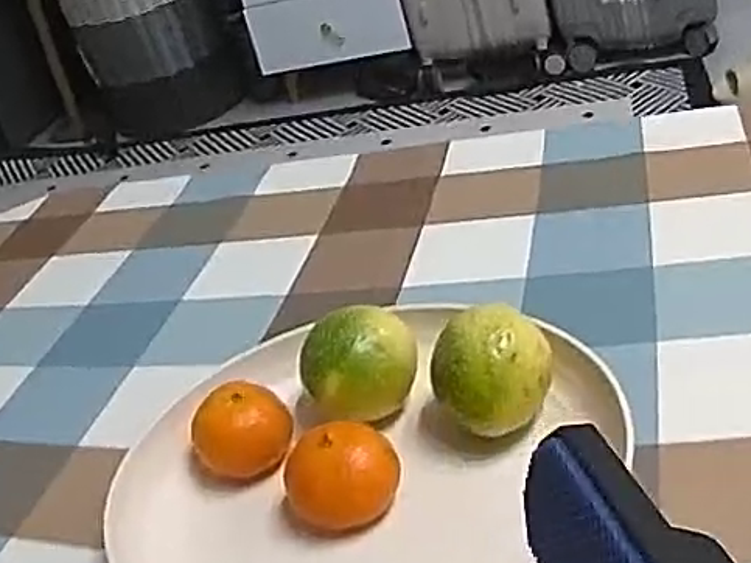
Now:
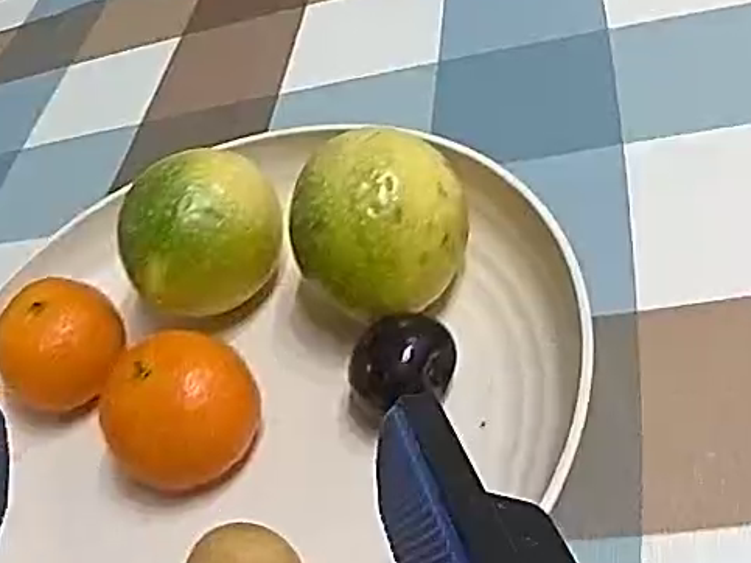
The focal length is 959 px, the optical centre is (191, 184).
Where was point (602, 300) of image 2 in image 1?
[640, 435]
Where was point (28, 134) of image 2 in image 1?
[186, 290]
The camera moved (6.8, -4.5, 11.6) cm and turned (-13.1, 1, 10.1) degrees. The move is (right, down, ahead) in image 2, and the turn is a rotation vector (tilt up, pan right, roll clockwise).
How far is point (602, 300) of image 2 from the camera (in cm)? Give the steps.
Match in image 1: (640, 435)
Lens distortion: too large to triangulate
Estimated depth ~ 24.9 cm
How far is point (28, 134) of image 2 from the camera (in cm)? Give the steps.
Match in image 1: (186, 290)
Lens distortion: small
Without the rotation = (186, 290) rotated by (13.1, -1, -10.1) degrees = (169, 72)
Disparity in x = 169 - 28 = 141 px
Pixels from centre = 169 - 191 = -22 px
Depth = (focal length * move right - pixels from centre * move ahead) / disparity = (959 * 6.8 - (-22) * 11.6) / 141 = (6521.2 - (-255.2)) / 141 = 6776.4 / 141 = 48.1 cm
